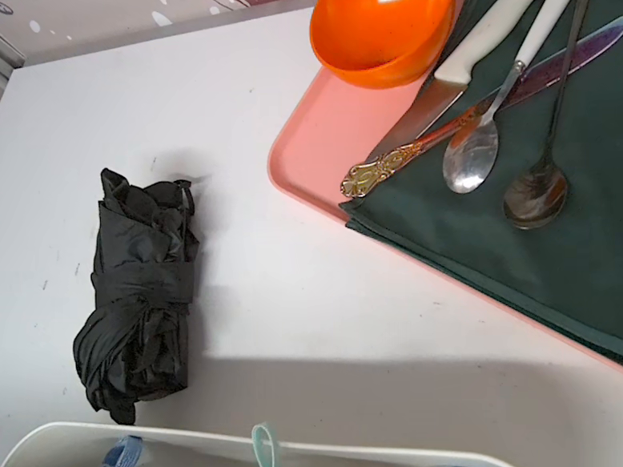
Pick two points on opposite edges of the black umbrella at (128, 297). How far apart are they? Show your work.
Physical span ≈ 7.1 cm
Endpoints: (94, 294), (191, 303)
Span in the image = √((191 − 94)² + (303 − 294)²) = 97 px
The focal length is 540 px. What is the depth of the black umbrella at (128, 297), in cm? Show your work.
Depth = focal length × physical span ÷ span in the image = 540 × 7.1 ÷ 97 = 39.5 cm
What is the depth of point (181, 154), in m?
0.509
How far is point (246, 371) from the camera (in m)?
0.399
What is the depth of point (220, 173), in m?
0.480
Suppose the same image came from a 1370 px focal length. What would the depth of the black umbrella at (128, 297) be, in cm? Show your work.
Depth = focal length × physical span ÷ span in the image = 1370 × 7.1 ÷ 97 = 100.3 cm
